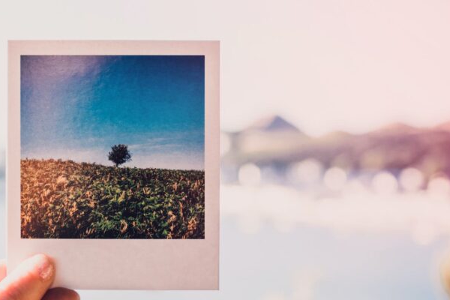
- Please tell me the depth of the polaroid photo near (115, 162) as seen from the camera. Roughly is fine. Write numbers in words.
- thirty-four centimetres
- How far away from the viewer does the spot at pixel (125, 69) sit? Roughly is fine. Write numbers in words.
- thirty-four centimetres
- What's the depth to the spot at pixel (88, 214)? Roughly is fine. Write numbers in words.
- thirty-four centimetres
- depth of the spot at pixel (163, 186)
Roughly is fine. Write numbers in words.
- thirty-three centimetres
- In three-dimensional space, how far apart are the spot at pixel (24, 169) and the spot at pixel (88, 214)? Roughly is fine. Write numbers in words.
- three centimetres
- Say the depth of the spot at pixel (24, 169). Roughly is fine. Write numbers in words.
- thirty-four centimetres
